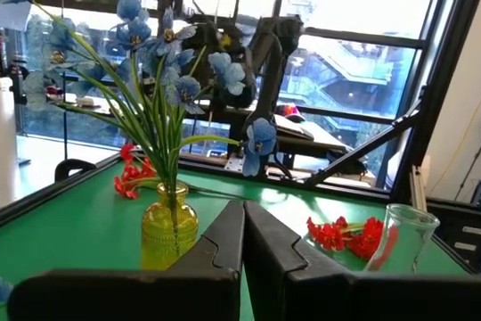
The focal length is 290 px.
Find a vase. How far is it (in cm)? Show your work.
Location: (169, 230)
Endpoints: (141, 226), (197, 227)
Span in the image = sqrt((197 - 141)**2 + (227 - 226)**2) = 56 px
Physical span ~ 6.1 cm
Depth = focal length * physical span / span in the image = 290 * 6.1 / 56 = 31.6 cm
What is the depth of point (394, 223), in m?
0.30
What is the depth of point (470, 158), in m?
2.67
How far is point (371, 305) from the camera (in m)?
0.04
